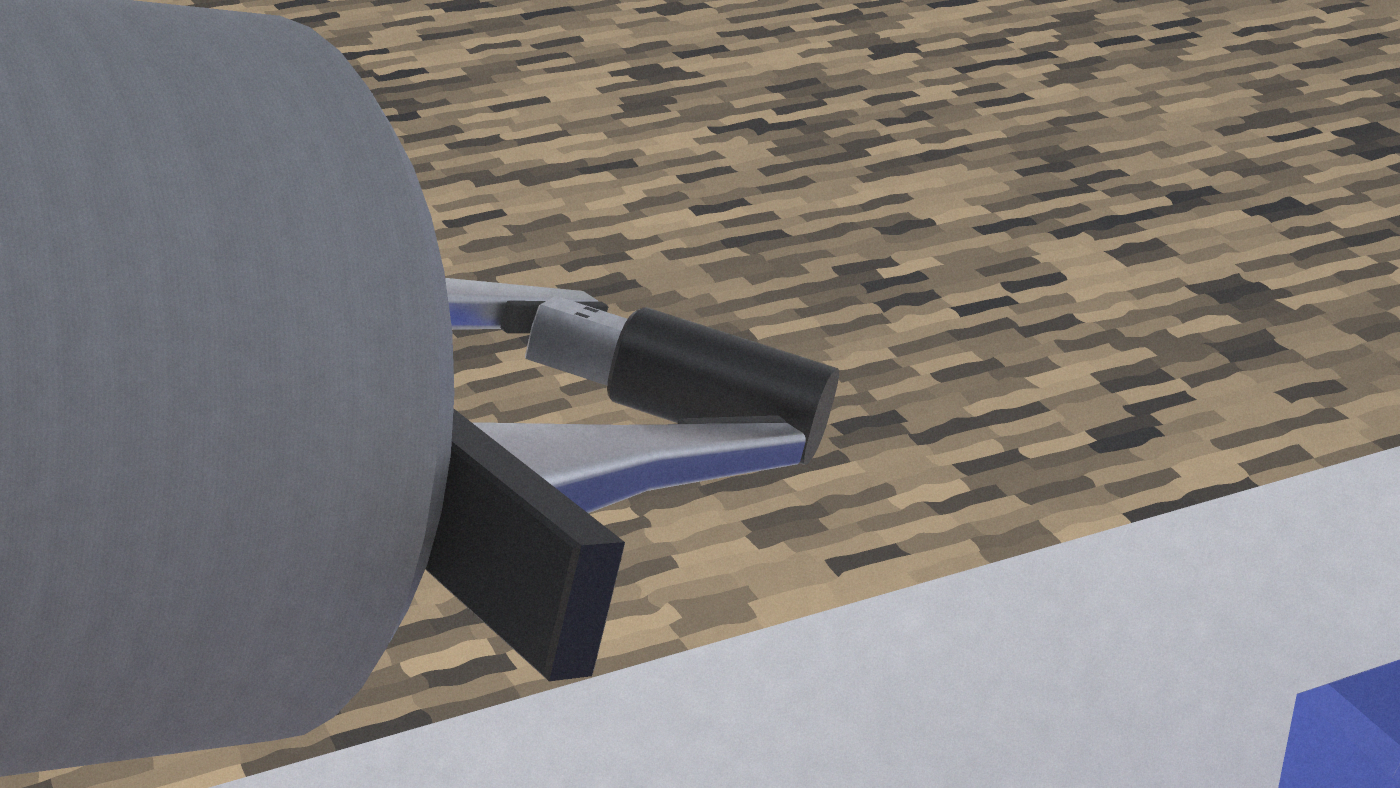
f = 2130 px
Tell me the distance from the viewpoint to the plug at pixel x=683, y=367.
10.6 inches.

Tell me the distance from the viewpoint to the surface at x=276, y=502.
7.7 inches.

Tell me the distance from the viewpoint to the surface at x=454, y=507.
8.3 inches.

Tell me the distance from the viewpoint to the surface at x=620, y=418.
96.0 inches.

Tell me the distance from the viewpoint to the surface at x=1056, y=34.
137.6 inches.

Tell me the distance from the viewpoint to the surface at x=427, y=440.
8.1 inches.

